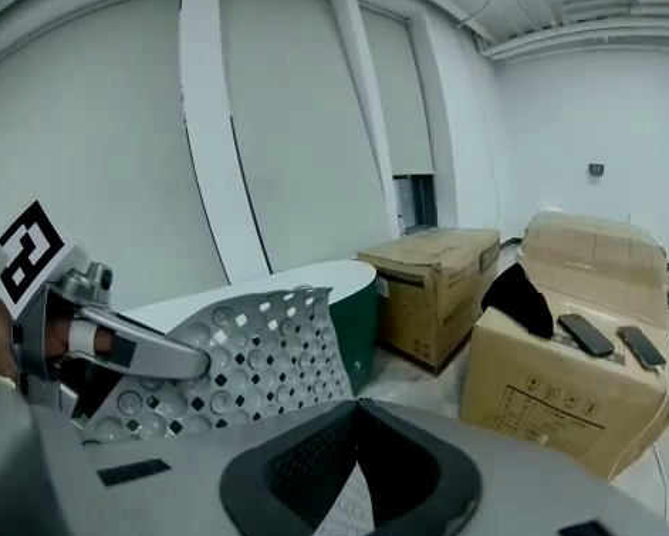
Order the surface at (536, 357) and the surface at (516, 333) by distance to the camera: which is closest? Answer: Comparing the surface at (536, 357) and the surface at (516, 333), the smaller distance from the camera belongs to the surface at (536, 357).
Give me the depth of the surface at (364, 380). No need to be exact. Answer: The camera's distance to the surface at (364, 380) comes out to 833 millimeters.
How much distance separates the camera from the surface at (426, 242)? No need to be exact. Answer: The estimated depth of the surface at (426, 242) from the camera is 1017 millimeters.
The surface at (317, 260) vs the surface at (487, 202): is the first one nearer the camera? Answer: Yes
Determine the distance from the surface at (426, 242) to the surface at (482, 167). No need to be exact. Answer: The distance separating the surface at (426, 242) and the surface at (482, 167) is roughly 1537 millimeters.
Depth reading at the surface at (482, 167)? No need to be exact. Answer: The camera's distance to the surface at (482, 167) comes out to 1776 millimeters.
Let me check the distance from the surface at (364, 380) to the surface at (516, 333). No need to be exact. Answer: The actual distance between the surface at (364, 380) and the surface at (516, 333) is close to 636 millimeters.
